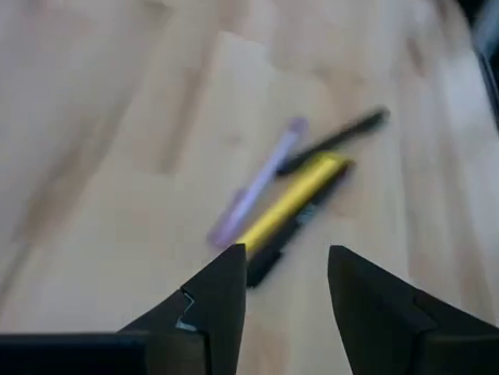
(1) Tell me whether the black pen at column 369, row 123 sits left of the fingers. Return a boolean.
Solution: false
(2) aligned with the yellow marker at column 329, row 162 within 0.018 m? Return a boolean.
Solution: false
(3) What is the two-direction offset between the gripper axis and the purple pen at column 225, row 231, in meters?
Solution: You'd move 0.029 m left and 0.036 m down.
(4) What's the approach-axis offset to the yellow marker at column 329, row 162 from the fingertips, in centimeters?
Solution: Around 15.5 cm forward.
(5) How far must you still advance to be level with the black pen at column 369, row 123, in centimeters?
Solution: Around 21.7 cm to go.
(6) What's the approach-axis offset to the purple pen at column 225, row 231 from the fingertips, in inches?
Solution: 3.8 in ahead.
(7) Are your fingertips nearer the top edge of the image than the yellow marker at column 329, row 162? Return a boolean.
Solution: False.
